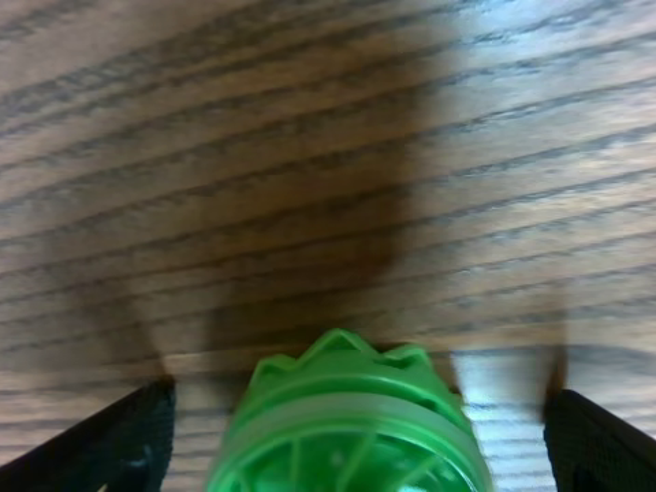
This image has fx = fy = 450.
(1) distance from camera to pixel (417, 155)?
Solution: Looks like 7.6 cm.
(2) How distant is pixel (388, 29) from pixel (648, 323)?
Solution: The distance is about 7.6 cm.
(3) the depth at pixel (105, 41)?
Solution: Around 7.4 cm.
